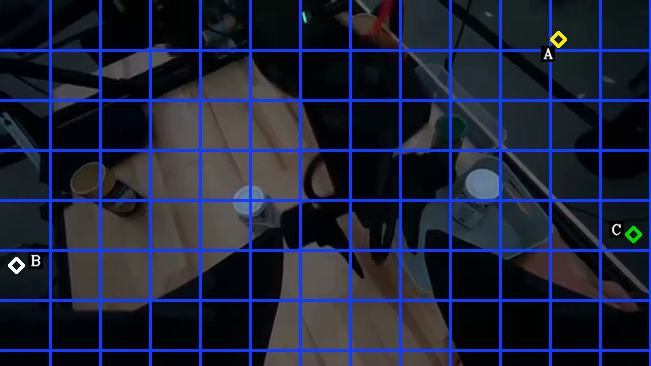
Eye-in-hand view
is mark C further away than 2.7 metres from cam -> No.
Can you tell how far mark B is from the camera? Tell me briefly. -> The z-distance from the camera to mark B is 1.57 metres.
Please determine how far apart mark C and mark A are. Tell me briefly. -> The real-world distance between mark C and mark A is approximately 1.07 metres.
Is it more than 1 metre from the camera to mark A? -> Yes.
